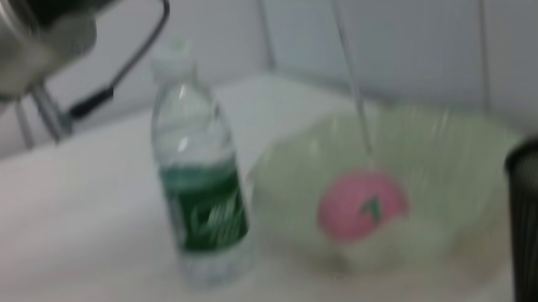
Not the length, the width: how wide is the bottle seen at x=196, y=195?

5.9 centimetres

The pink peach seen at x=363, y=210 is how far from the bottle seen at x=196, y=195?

12.0 centimetres

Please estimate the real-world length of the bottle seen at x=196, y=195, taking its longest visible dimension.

17.9 centimetres

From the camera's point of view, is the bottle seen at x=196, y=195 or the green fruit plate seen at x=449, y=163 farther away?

the green fruit plate

